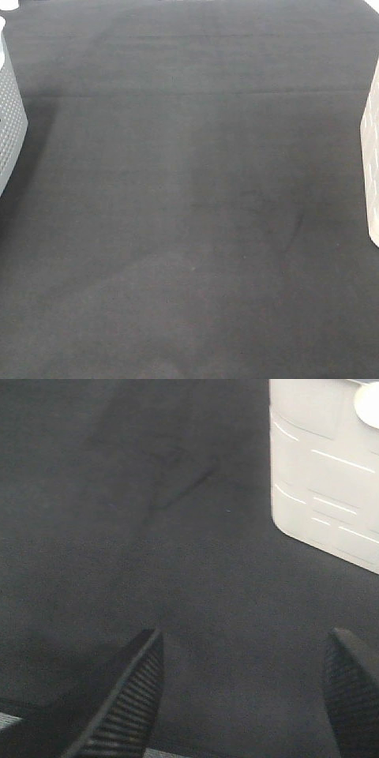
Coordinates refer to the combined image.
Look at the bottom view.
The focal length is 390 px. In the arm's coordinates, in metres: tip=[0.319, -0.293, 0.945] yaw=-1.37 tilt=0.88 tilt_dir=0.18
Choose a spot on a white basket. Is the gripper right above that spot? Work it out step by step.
White basket: at (369, 490)
Spot straight below the gripper: (230, 731)
Gap right in the picture ≈ 0.095 m
Gap up in the picture ≈ 0.148 m
Picture right, in the arm's axes = (cos(yaw), sin(yaw)) = (cos(-1.37), sin(-1.37)) = (0.199, -0.980)
Picture up, in the arm's axes = (-sin(yaw), cos(yaw)) = (0.980, 0.199)
Move = gap right * picture right + gap up * picture up = 0.095 * (0.199, -0.980) + 0.148 * (0.980, 0.199) = (0.164, -0.064) m
Target = tip + move = (0.319, -0.293) + (0.164, -0.064) = (0.483, -0.357) m
Distance to move = sqrt(0.164^2 + (-0.064)^2) = 0.176 m
Lined up (within 0.02 m)? 0.176 >= 0.02, so no
